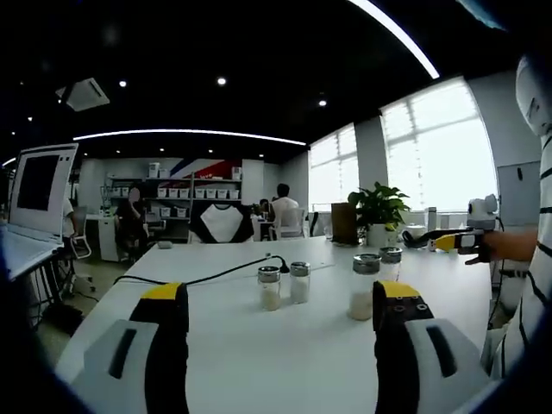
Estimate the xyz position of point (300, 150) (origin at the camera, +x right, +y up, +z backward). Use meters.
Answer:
(0.554, 1.569, -5.082)

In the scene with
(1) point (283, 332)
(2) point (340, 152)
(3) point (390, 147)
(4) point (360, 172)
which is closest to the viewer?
(1) point (283, 332)

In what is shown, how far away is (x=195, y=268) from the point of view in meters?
0.56

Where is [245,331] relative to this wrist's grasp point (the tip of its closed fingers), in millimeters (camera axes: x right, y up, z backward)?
(-59, -165, -124)

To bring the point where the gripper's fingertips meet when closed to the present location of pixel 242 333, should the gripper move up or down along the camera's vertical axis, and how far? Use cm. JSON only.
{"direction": "down", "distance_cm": 16.4}

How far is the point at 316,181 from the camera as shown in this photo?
14.454 ft

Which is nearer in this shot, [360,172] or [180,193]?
[360,172]

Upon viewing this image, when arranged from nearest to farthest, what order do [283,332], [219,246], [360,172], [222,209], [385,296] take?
[385,296] < [283,332] < [219,246] < [222,209] < [360,172]

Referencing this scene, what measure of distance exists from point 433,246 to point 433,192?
176.7 cm

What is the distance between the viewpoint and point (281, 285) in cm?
46.6

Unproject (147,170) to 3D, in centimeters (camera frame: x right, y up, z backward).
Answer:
(-397.9, 101.5, -421.7)

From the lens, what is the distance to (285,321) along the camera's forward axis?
0.29 m

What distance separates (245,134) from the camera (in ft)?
12.04

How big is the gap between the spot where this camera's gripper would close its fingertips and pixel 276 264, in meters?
0.57

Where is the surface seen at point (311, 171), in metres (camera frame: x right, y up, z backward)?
(0.785, 0.866, -4.602)

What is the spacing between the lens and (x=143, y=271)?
43.8 centimetres

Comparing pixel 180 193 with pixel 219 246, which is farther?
pixel 180 193

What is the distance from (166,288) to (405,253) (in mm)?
915

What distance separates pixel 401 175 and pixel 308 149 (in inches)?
113.99

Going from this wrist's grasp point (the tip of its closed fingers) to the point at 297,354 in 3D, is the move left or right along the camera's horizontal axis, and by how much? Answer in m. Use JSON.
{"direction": "right", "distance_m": 0.025}

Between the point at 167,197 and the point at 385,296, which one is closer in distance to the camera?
the point at 385,296

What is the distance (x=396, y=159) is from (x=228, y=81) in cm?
291.2

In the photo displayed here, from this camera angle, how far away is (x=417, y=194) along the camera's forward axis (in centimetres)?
203.8

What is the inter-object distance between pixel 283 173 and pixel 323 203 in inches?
91.76

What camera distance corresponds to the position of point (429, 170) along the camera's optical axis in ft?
5.97

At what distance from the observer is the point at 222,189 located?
5.07 meters

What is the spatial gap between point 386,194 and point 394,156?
201.1 cm
